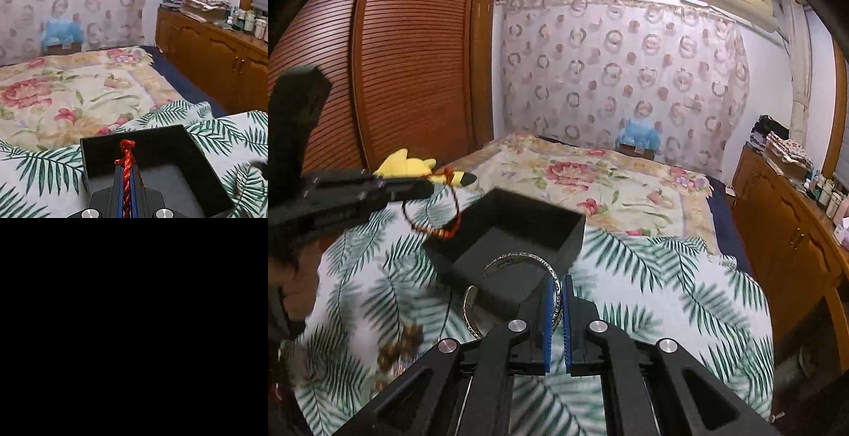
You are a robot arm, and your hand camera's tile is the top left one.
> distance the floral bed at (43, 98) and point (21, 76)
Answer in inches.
11.9 inches
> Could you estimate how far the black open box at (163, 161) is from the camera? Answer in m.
0.278 metres
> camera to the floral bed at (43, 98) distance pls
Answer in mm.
917 millimetres
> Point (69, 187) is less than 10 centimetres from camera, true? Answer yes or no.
no
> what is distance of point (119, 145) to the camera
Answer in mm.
248 millimetres
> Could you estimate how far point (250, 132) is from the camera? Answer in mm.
360 millimetres
